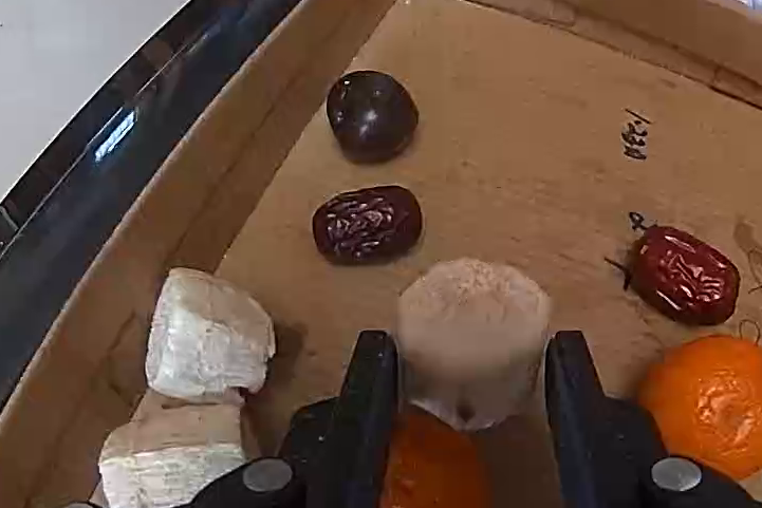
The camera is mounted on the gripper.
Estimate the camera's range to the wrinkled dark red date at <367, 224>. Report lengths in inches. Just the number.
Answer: 6.2
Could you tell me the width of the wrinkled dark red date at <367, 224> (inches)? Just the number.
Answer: 0.7
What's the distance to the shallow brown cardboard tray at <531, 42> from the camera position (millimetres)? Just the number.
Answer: 235
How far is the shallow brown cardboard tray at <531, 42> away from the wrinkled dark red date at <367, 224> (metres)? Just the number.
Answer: 0.109
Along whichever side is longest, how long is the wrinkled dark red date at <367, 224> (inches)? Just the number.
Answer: 1.1
